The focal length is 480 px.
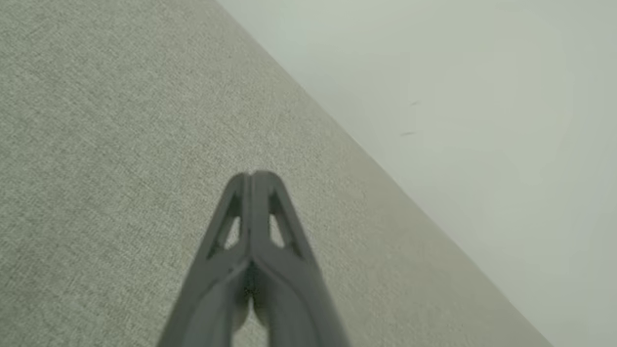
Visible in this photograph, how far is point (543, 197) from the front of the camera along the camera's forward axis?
0.72 m

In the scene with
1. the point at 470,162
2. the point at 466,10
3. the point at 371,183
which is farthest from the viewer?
the point at 470,162

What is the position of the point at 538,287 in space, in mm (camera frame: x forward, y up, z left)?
(821, -188, -375)

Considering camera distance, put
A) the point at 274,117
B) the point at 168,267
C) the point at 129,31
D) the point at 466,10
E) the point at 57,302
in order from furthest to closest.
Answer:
the point at 466,10 > the point at 274,117 > the point at 129,31 > the point at 168,267 > the point at 57,302

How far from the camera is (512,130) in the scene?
66.6cm

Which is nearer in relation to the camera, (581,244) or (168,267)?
(168,267)

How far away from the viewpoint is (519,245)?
2.535 ft

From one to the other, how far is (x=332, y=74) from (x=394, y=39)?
3.45 inches

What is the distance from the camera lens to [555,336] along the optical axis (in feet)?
2.90

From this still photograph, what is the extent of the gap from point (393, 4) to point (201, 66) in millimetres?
338

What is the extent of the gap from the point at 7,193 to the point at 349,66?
509 millimetres

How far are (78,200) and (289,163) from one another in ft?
0.56

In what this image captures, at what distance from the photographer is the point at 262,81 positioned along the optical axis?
0.39 meters

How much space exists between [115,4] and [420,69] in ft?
1.41

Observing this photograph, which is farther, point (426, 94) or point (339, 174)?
point (426, 94)

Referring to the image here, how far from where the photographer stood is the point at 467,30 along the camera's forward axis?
1.951 ft

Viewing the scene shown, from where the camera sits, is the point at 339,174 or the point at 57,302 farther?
the point at 339,174

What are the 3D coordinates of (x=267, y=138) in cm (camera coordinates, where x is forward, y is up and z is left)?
(33.1, 2.5, 2.9)

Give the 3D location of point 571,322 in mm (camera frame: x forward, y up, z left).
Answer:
(860, -255, -449)

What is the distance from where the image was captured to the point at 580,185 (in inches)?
27.99

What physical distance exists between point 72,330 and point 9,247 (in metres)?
0.04

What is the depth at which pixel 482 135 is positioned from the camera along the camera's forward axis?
26.44 inches

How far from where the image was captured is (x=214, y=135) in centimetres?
28.2
